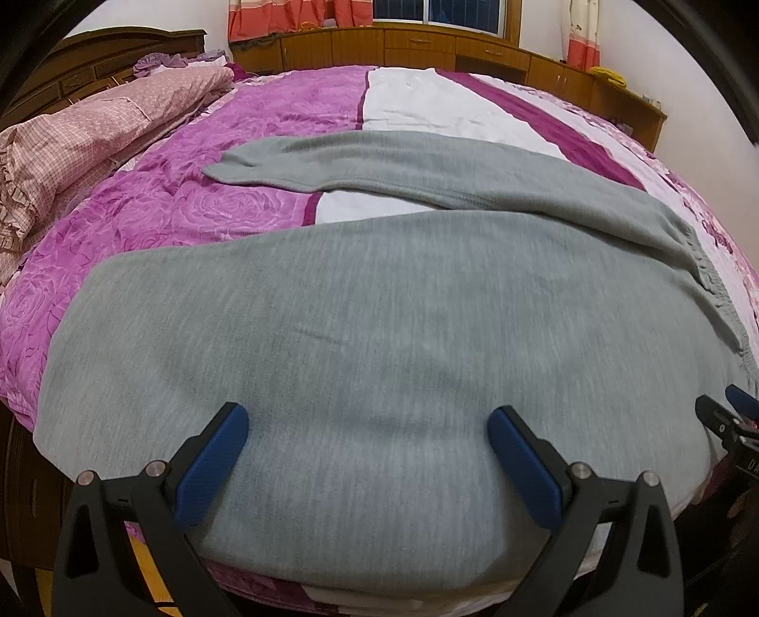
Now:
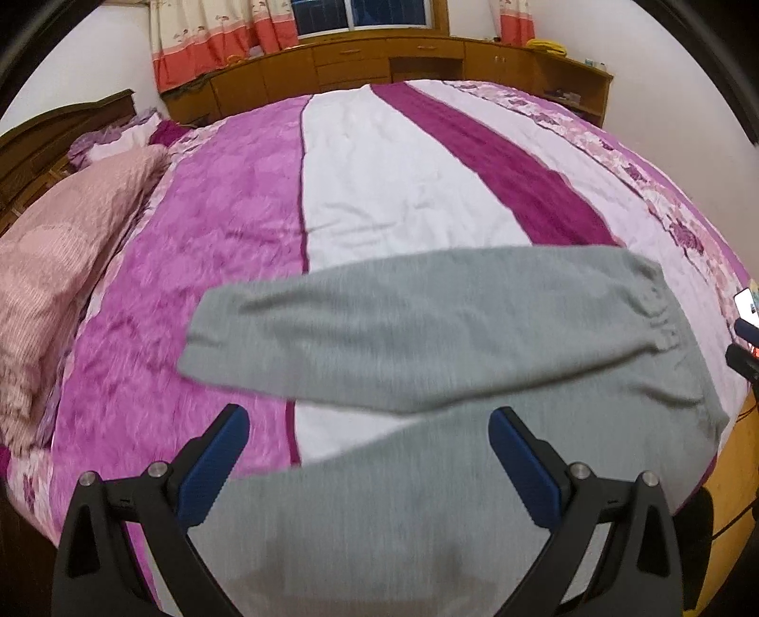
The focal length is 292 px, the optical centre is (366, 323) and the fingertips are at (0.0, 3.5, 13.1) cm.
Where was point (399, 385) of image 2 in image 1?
[448, 183]
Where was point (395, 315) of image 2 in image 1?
[446, 153]
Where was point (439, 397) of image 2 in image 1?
[488, 194]
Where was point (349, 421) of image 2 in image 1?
[385, 203]
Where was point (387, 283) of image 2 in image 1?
[439, 141]
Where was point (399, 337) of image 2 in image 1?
[449, 165]
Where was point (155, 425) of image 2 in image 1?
[151, 217]
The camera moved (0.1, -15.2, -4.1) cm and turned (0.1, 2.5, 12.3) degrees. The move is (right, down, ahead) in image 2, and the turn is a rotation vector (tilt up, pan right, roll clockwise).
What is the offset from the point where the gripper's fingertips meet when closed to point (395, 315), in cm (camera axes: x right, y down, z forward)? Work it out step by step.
Match in image 1: (446, 153)
Lens distortion: too large to triangulate
Estimated depth: about 26.1 cm
Right of the camera = (x - centre x) * depth / focal length = (395 - 366) * 26.1 / 292 = 2.6 cm
Down from the camera = (y - centre y) * depth / focal length = (315 - 323) * 26.1 / 292 = -0.7 cm
From the fingertips = (right, down, depth) - fingertips = (2.6, -0.7, 26.1) - (0.0, 3.5, 13.1) = (2.6, -4.2, 13.0) cm
Between the fingers? no
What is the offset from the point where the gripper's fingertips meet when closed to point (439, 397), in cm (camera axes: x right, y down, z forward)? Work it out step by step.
Match in image 1: (488, 194)
Lens distortion: too large to triangulate
Estimated depth: about 20.8 cm
Right of the camera: about 5.5 cm
Down from the camera: about 5.5 cm
From the fingertips = (right, down, depth) - fingertips = (5.5, 5.5, 20.8) - (0.0, 3.5, 13.1) = (5.5, 2.0, 7.7) cm
Between the fingers? no
